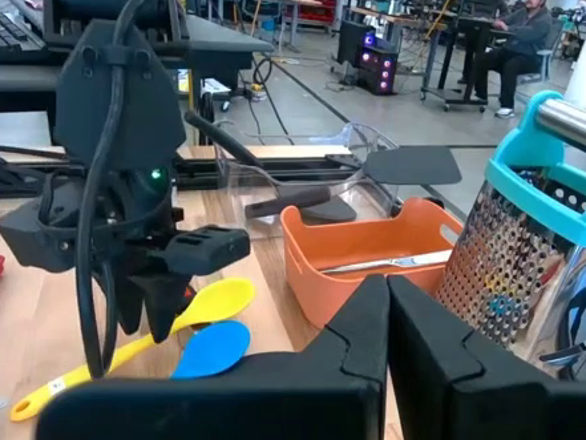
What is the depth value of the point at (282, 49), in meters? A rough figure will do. 5.66 m
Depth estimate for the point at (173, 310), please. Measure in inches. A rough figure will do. 13 in
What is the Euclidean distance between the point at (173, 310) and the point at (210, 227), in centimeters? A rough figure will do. 7 cm
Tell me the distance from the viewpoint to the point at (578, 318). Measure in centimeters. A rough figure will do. 27 cm
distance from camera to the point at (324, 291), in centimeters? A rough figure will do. 39 cm
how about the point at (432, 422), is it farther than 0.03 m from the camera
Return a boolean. true
